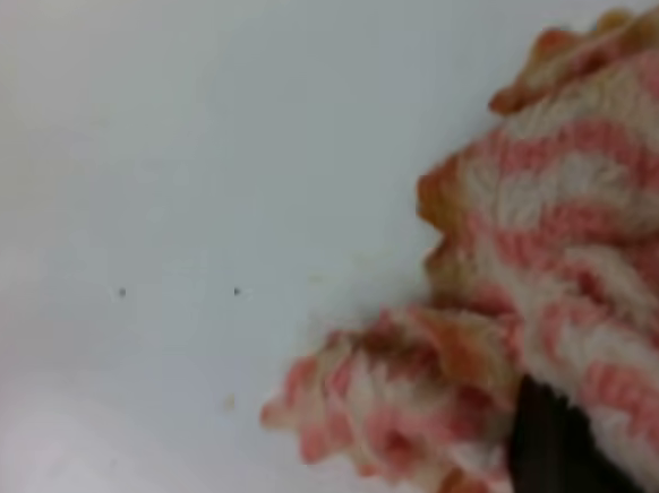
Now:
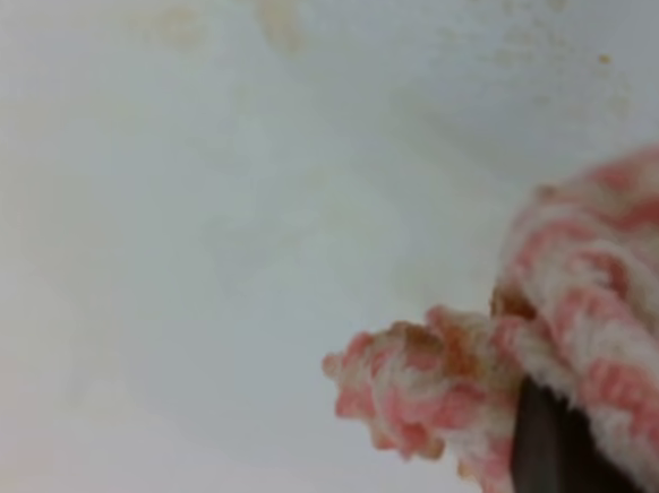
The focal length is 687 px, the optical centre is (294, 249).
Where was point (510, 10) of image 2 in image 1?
out of view
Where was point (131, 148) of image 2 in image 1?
out of view
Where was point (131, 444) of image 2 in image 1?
out of view
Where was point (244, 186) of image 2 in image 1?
out of view
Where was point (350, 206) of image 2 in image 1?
out of view
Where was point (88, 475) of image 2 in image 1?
out of view
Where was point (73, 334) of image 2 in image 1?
out of view
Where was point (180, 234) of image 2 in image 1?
out of view
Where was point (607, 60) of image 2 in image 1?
out of view
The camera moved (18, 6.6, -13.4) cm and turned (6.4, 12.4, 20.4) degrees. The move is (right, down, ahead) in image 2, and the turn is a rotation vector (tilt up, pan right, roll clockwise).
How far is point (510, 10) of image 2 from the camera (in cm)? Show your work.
In image 1: out of view, so can't triangulate
Depth by eye ≈ 30.7 cm
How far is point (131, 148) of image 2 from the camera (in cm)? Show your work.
In image 1: out of view, so can't triangulate
Depth by eye ≈ 29.5 cm
